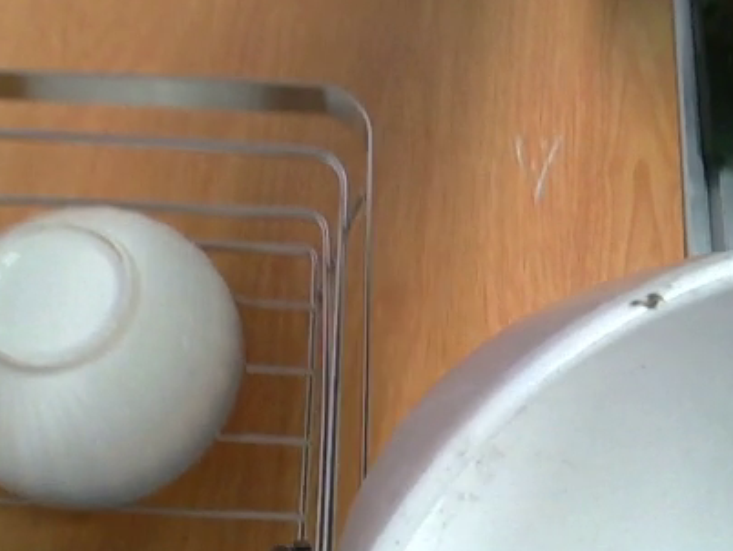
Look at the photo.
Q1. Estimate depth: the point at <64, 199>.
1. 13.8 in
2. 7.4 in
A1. 1

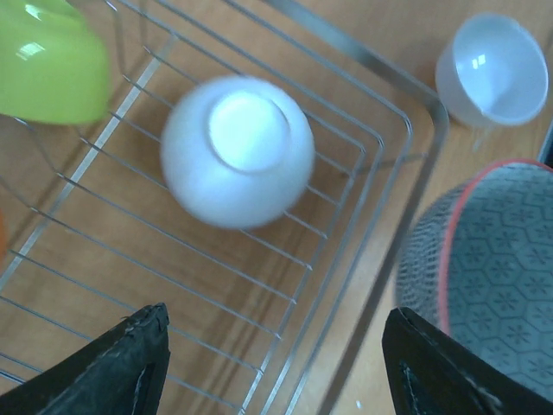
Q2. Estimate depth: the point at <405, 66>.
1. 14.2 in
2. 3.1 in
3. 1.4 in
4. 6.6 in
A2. 1

